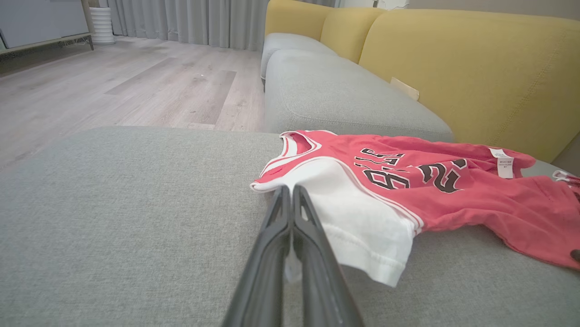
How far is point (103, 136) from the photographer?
328 mm

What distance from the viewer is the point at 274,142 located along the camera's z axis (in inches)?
14.46

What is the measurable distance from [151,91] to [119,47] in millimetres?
1609

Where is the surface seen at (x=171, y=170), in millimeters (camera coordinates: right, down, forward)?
(-144, -4, 266)

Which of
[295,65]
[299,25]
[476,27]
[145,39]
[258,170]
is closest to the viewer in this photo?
[258,170]

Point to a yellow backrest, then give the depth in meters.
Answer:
(452, 67), 0.748 meters

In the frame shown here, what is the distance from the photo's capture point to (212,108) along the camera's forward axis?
136.4 centimetres

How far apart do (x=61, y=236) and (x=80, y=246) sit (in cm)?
2.4

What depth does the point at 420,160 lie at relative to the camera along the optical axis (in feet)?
1.049

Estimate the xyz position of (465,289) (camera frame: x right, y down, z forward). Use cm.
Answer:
(15.2, 10.1, 18.4)

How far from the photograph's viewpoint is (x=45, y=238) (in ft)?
0.577

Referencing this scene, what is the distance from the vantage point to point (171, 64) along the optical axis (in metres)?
2.088

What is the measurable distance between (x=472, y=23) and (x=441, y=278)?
0.921 meters

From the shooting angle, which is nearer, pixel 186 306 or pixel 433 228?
pixel 186 306

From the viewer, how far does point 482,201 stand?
0.242 meters

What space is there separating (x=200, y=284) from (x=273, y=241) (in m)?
0.123

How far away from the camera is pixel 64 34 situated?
5.766 feet

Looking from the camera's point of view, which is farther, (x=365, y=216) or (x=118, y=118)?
(x=118, y=118)
